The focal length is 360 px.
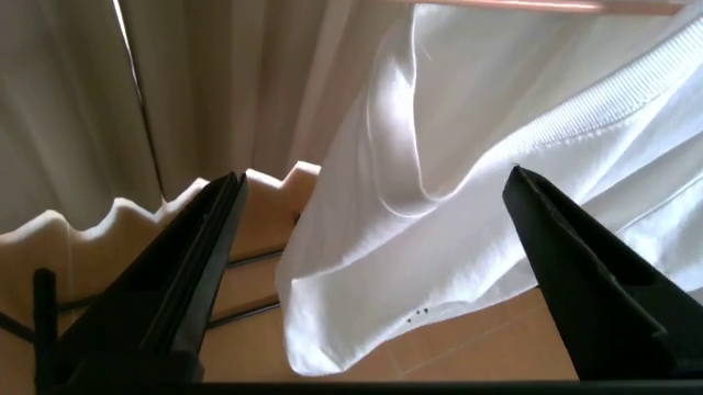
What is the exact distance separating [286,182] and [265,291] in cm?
41.4

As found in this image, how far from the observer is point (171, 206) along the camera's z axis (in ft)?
3.786

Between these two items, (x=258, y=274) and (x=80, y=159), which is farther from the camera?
(x=258, y=274)

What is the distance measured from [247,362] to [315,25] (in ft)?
2.959

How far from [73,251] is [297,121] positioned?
754 millimetres

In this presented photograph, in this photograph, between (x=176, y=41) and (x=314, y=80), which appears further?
(x=314, y=80)

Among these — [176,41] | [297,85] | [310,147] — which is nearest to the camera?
[176,41]

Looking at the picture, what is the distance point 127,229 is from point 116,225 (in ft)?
0.120

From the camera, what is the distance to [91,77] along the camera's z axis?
0.694 metres

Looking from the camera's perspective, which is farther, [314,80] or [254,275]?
[254,275]

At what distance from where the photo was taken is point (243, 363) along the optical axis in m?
1.007

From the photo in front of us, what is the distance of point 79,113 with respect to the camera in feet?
2.463

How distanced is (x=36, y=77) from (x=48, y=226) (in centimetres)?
58.0

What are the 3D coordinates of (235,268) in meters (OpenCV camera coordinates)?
(-0.362, 0.226, 1.146)

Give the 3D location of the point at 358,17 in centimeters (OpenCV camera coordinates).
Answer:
(2.3, -39.7, 77.7)

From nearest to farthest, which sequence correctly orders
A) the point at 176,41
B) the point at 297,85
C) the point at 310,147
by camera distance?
the point at 176,41
the point at 297,85
the point at 310,147

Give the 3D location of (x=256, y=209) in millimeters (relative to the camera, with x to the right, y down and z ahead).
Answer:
(-324, 39, 1264)

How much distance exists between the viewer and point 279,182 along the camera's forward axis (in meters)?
1.302

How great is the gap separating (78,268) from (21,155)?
0.379 m

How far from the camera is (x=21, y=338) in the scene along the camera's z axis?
34.10 inches

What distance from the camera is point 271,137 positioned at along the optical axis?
3.433ft

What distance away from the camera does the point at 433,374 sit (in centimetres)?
113.7

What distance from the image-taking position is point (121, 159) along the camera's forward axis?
36.04 inches
